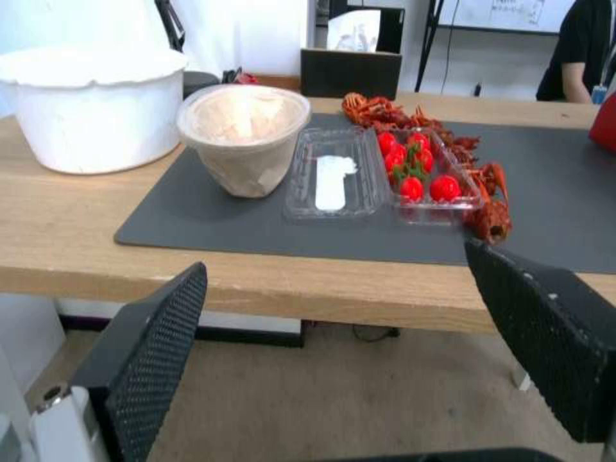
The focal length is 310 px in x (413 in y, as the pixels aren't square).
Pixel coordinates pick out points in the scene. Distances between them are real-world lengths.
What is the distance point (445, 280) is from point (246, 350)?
103.2 centimetres

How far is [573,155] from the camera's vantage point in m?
0.512

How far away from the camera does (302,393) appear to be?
1.075 metres

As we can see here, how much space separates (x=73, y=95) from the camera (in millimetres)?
335

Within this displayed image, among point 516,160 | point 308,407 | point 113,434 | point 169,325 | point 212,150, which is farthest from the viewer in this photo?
point 308,407

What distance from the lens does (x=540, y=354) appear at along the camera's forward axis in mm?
81

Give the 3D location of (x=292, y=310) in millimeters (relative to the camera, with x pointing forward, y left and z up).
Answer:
(259, 12, -48)

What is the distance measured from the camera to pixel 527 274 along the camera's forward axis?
87mm

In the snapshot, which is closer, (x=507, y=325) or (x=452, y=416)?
(x=507, y=325)

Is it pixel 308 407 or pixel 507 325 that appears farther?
pixel 308 407

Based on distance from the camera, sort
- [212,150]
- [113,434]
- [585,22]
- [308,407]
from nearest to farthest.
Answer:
[113,434] < [212,150] < [308,407] < [585,22]

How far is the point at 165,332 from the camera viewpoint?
0.087 meters

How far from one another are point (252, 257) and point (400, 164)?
8.45 inches

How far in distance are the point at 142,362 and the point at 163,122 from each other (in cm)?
39.5

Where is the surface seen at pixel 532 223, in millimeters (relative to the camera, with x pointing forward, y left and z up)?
(344, -250, 8)

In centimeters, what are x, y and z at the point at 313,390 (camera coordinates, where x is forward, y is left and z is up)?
(108.4, -2.2, -41.0)

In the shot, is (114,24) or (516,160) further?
(114,24)

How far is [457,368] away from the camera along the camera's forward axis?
3.848 ft

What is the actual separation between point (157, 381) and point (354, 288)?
7.64 inches

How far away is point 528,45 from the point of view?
2.599 metres

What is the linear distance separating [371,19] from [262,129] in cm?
43.9

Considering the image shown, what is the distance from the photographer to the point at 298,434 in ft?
3.190

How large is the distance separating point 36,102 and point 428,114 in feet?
2.127
